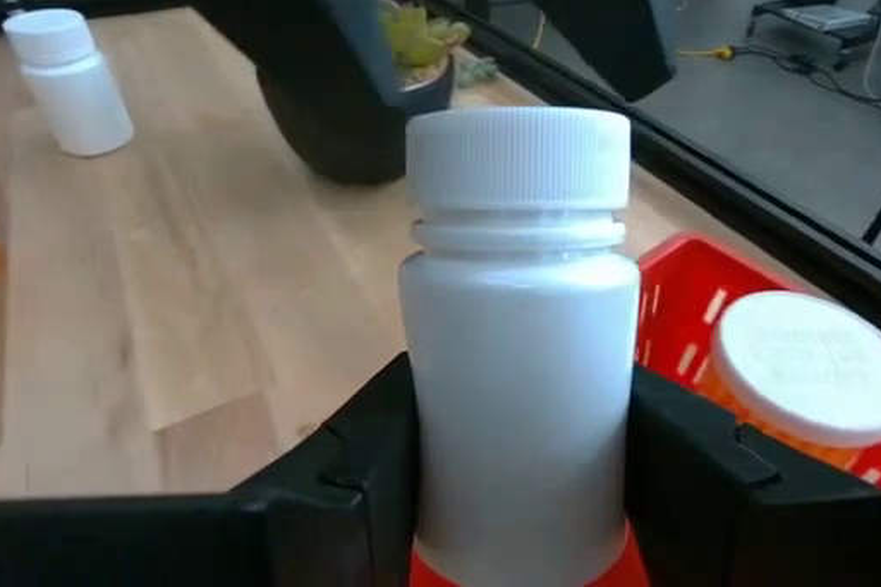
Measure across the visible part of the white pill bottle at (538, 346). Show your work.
True size ≈ 3.4 cm
Opposite edges: (407, 346), (634, 346)
Apparent size = 634 − 407 = 227 px
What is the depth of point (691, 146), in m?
0.31
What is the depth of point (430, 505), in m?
0.09
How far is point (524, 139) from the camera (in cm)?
7.1
